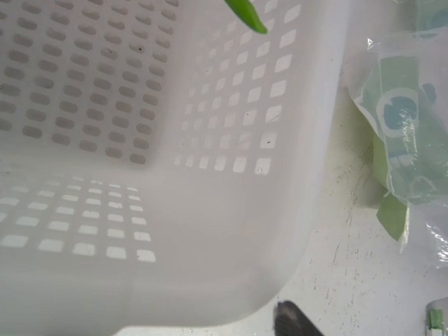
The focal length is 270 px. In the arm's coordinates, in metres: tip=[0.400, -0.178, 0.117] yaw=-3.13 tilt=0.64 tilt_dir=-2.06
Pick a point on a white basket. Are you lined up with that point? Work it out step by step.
White basket: at (322, 134)
Spot straight below the gripper: (143, 255)
Error right in the image ~ 0.048 m
Error up in the image ~ 0.060 m
Image right, in the arm's axes = (cos(yaw), sin(yaw)) = (cos(-3.13), sin(-3.13)) = (-1.000, -0.012)
Image up, in the arm's axes = (-sin(yaw), cos(yaw)) = (0.012, -1.000)
Move = error right * image right + error up * image up = 0.048 * (-1.000, -0.012) + 0.060 * (0.012, -1.000) = (-0.047, -0.061) m
Target = tip + move = (0.400, -0.178) + (-0.047, -0.061) = (0.353, -0.239) m
Length of the move = sqrt((-0.047)**2 + (-0.061)**2) = 0.077 m
Lined up (within 0.02 m)? 0.077 >= 0.02, so no
